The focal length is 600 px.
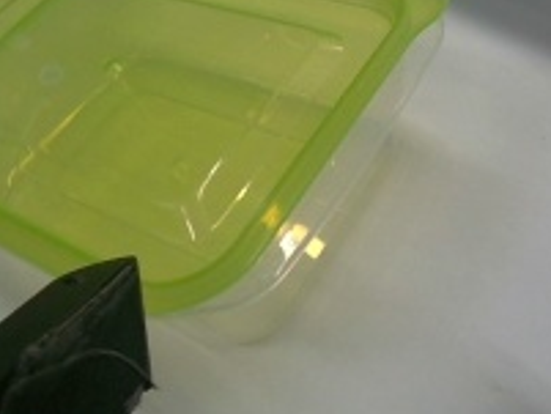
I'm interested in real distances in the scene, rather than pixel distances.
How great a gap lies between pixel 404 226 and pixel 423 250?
0.033ft

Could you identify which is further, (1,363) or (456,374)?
(456,374)

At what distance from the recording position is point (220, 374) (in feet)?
0.521

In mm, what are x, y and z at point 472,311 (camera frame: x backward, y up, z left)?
(-146, -27, -51)

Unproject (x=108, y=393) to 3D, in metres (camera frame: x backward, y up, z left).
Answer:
(-0.080, -0.025, 0.022)

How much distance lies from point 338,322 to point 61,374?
95 millimetres

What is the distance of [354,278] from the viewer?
6.41 inches

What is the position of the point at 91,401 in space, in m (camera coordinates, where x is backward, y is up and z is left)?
(-0.076, -0.024, 0.023)

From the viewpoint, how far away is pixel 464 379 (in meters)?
0.137

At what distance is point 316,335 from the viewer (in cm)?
15.6

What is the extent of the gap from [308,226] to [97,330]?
0.334 ft

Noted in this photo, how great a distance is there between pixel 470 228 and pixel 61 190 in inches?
5.05

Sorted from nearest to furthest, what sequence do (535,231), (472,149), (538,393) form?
(538,393), (535,231), (472,149)

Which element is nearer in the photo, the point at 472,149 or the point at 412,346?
the point at 412,346

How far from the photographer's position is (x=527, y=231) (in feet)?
0.507

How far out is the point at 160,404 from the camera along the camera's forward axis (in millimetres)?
159

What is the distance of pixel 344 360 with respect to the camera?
0.491 feet

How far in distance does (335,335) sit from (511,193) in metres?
0.064

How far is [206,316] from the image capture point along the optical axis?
6.68 inches

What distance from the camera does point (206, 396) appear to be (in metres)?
0.156

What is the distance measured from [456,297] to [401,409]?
33mm

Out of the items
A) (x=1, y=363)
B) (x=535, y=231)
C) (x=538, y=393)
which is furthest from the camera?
(x=535, y=231)
